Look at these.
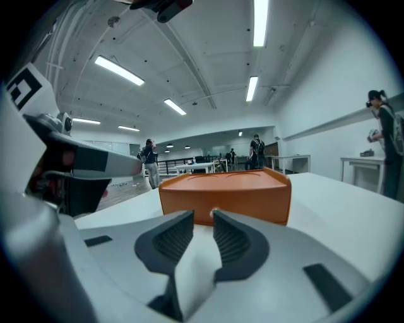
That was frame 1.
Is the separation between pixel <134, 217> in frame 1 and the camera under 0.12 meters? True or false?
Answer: False
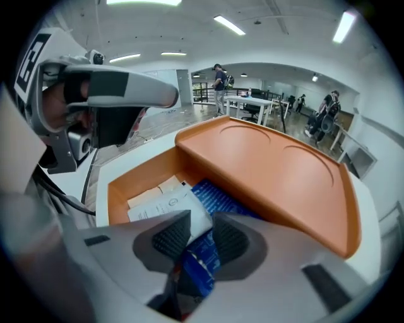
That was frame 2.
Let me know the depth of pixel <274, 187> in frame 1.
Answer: Pixel <274, 187> in frame 1 sits about 0.13 meters away.
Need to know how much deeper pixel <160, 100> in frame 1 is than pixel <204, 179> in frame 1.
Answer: Depth difference is 3.21 meters.
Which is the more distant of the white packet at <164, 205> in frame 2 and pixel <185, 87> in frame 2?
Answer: My answer is pixel <185, 87> in frame 2.
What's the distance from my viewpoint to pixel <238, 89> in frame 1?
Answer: The depth is 2.72 meters.
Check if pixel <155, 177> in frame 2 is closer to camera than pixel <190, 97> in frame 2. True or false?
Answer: True
